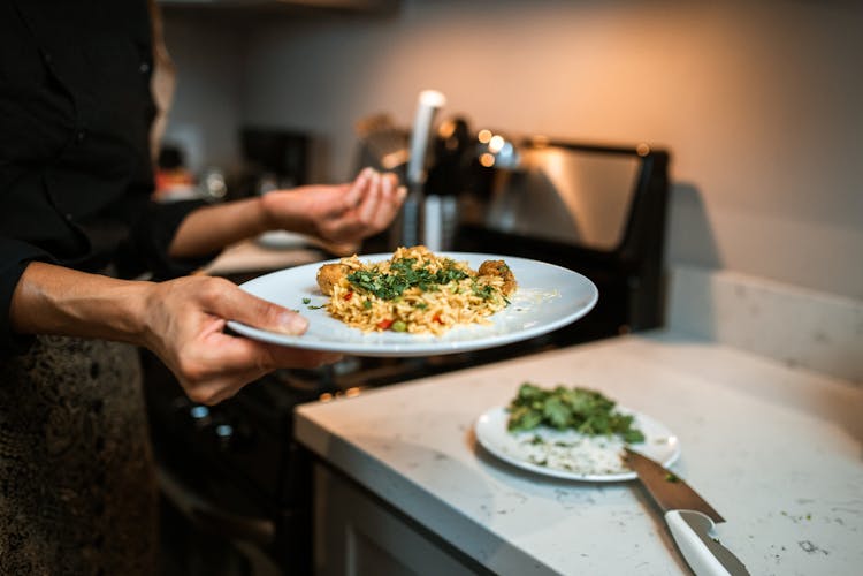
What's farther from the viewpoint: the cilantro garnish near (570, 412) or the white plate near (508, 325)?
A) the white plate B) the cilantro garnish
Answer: B)
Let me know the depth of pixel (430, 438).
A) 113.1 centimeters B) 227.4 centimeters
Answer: A)
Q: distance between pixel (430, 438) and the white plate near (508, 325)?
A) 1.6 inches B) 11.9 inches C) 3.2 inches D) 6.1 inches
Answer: B)
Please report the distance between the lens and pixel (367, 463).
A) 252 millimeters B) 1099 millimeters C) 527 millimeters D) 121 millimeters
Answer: B)
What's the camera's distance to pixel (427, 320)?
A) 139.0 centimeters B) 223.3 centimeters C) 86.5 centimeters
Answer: C)
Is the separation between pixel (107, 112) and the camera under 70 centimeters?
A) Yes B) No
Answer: B)
